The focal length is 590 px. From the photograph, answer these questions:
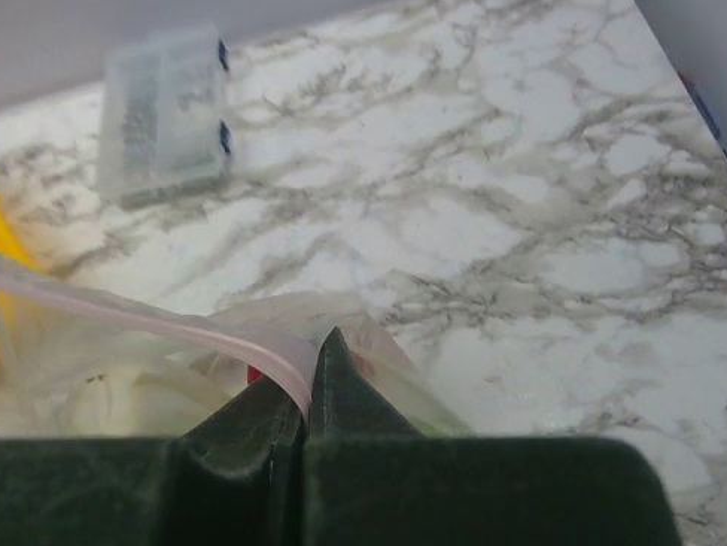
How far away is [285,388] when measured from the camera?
0.333 ft

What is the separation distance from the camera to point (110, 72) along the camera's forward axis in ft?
2.139

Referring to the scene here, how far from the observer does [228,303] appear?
1.787 feet

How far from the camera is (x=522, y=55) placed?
0.610m

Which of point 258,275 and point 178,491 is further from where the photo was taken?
point 258,275

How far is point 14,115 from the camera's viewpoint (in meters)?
0.706

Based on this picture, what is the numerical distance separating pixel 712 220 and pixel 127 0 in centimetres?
61.7

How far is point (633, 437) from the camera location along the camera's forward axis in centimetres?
44.2

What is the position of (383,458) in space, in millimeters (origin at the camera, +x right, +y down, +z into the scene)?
(1, 11, 33)

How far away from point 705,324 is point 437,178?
257 millimetres

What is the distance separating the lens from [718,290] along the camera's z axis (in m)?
0.477

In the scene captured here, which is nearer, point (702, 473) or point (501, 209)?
point (702, 473)

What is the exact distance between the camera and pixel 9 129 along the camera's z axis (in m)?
0.697

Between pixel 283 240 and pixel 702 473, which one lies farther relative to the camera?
pixel 283 240

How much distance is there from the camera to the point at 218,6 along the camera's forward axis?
0.646m

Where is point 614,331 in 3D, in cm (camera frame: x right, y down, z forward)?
(20.2, 4.7, 47.7)

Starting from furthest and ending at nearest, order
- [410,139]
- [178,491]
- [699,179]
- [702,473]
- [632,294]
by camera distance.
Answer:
1. [410,139]
2. [699,179]
3. [632,294]
4. [702,473]
5. [178,491]

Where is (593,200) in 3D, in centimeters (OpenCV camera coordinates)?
(20.5, -6.5, 52.8)

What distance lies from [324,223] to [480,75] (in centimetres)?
22.9

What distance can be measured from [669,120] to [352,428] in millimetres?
571

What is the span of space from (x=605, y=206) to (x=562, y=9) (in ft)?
0.809

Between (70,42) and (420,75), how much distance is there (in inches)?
15.78

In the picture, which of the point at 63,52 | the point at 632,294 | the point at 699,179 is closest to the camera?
the point at 632,294
